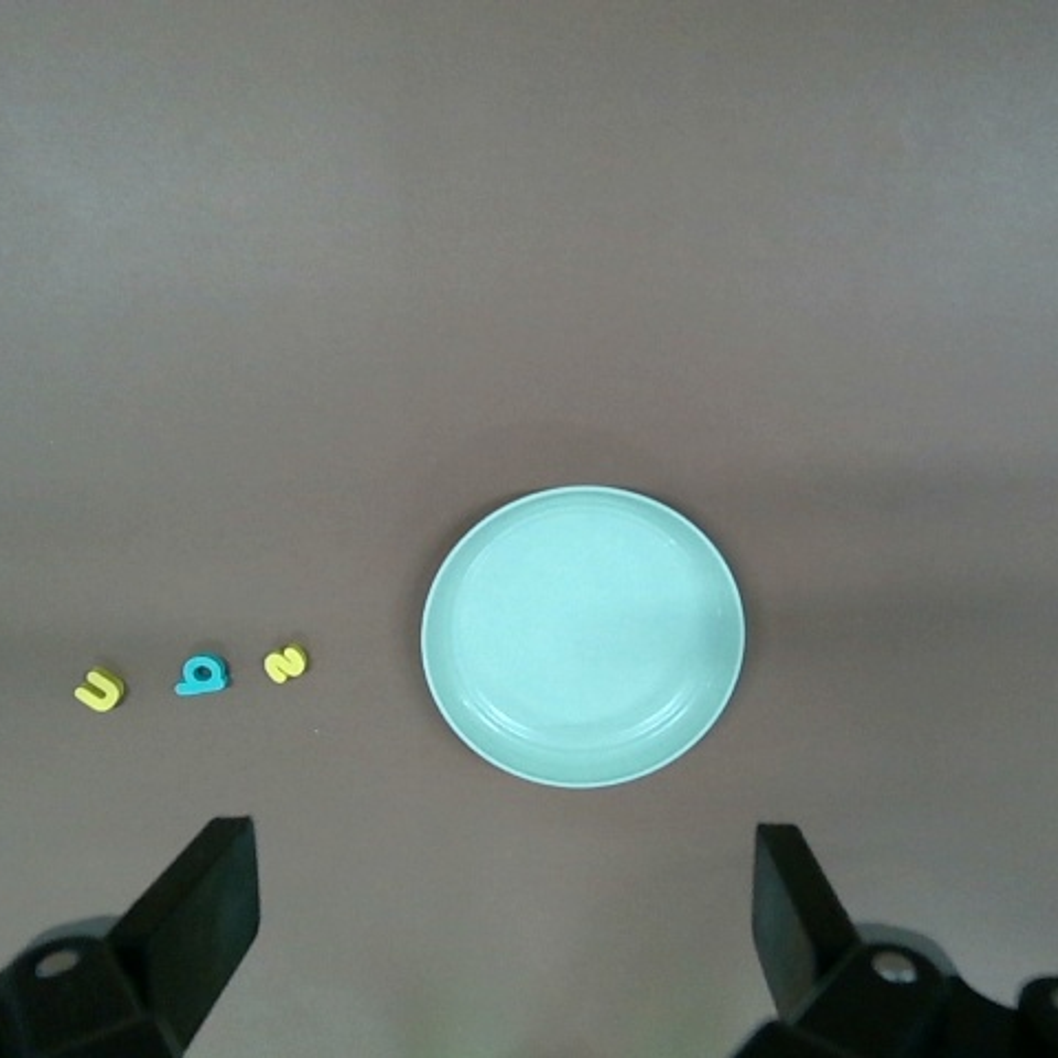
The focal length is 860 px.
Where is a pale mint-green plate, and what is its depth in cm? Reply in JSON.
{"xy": [580, 618], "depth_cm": 54.4}
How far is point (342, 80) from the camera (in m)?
0.46
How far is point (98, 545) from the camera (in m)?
0.52
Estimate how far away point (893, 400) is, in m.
0.52
